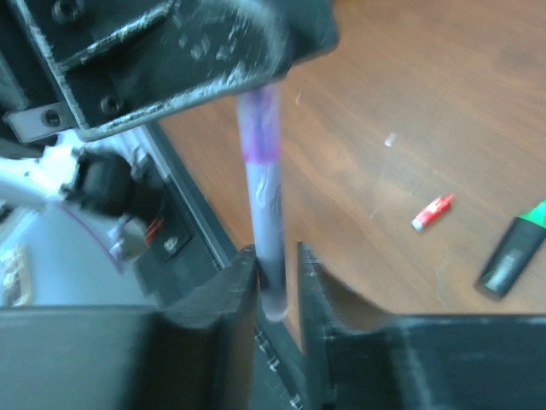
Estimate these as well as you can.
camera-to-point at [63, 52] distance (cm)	10.1
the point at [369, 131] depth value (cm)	40.1
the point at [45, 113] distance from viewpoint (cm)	11.3
